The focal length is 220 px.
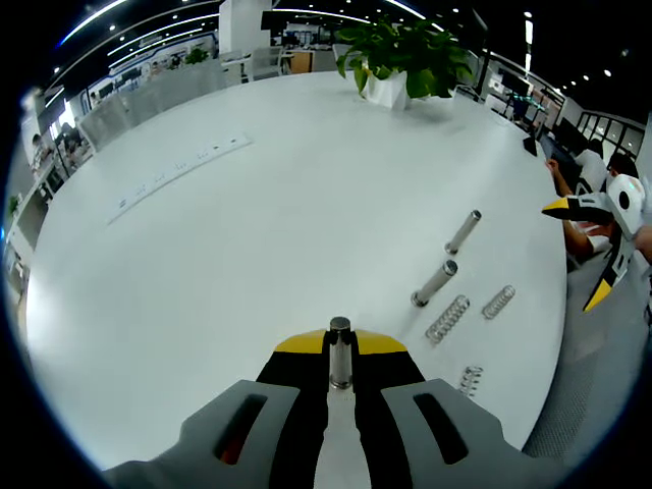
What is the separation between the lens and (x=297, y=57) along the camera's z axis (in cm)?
307.0

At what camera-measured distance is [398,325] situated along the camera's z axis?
16.4 centimetres

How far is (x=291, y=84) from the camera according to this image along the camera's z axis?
0.667 m

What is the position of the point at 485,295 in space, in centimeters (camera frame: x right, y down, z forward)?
(16.0, 6.2, 18.3)

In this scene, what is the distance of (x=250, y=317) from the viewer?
6.23 inches

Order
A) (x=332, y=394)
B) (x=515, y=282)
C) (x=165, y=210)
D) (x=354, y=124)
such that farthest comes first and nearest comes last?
(x=354, y=124) > (x=165, y=210) > (x=515, y=282) > (x=332, y=394)

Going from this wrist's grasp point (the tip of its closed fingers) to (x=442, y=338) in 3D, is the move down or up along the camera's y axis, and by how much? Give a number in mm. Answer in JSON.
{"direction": "down", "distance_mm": 29}

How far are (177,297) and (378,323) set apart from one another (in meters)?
0.184

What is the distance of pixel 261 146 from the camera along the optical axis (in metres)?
0.325

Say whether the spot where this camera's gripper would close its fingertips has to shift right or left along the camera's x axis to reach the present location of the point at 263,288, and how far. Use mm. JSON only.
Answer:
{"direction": "left", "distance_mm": 65}

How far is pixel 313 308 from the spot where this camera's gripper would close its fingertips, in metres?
0.057

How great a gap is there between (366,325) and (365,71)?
600 millimetres

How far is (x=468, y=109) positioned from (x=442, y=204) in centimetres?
95.6

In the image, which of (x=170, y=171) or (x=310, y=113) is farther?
(x=310, y=113)

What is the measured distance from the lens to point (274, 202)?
0.791 feet

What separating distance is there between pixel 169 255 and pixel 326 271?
0.566 ft

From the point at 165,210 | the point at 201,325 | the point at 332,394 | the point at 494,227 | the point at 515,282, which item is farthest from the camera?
the point at 494,227

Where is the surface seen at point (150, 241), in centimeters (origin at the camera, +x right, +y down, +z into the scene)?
(-22.3, 0.5, 19.0)

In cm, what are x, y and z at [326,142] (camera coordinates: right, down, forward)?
(-1.4, -16.3, 34.3)

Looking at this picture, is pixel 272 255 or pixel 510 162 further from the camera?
pixel 510 162

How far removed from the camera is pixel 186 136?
362 mm

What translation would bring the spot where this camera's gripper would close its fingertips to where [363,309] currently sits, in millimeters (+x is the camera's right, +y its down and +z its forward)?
(20, 1, 56)

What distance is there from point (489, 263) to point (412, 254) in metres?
0.108

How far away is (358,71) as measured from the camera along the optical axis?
467 mm

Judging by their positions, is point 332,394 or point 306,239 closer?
point 332,394

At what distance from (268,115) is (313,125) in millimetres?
128

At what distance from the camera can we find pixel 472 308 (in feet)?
0.572
